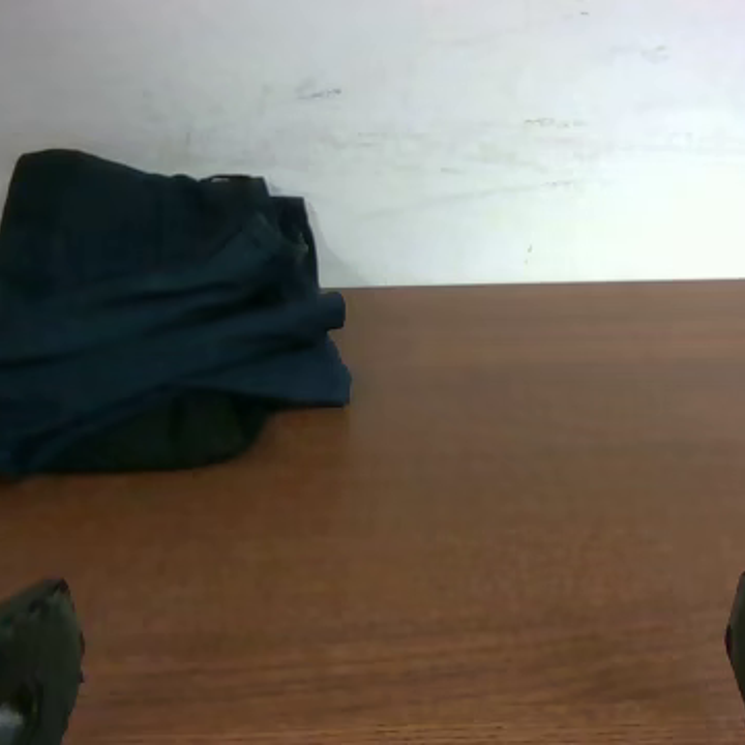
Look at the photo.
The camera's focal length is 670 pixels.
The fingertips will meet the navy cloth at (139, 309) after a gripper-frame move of 16.7 cm left, 7.4 cm down and 31.7 cm forward.
